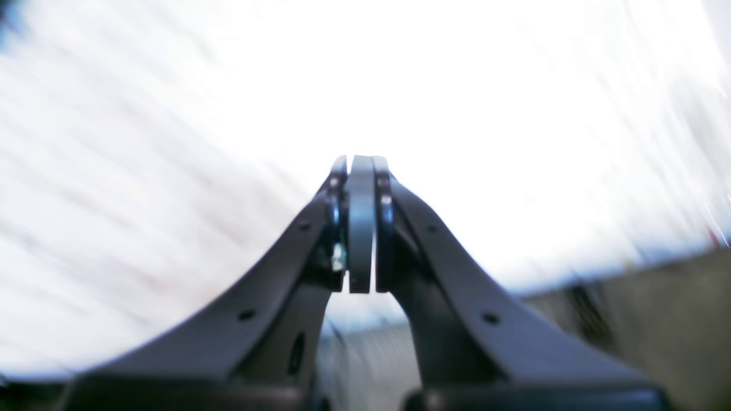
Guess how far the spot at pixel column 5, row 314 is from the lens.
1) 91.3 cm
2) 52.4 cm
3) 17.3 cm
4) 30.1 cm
3

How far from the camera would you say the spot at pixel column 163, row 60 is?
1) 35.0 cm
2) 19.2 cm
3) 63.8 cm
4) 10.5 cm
2

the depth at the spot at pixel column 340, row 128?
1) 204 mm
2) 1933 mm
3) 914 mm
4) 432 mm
1

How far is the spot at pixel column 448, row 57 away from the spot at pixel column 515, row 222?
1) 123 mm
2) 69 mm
1

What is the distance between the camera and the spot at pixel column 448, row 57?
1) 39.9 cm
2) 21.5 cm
2

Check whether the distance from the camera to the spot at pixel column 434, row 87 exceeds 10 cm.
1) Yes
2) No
1

